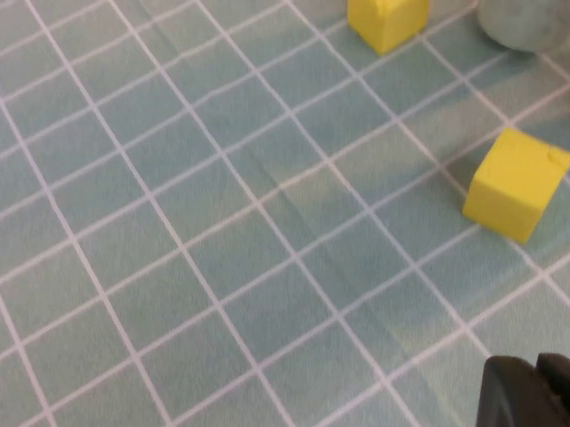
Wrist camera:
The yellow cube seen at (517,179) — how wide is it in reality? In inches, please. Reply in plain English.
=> The width across the yellow cube seen at (517,179) works out to 1.4in.
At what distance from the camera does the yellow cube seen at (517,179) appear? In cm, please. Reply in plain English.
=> From where the picture was taken, the yellow cube seen at (517,179) is about 28.7cm away.
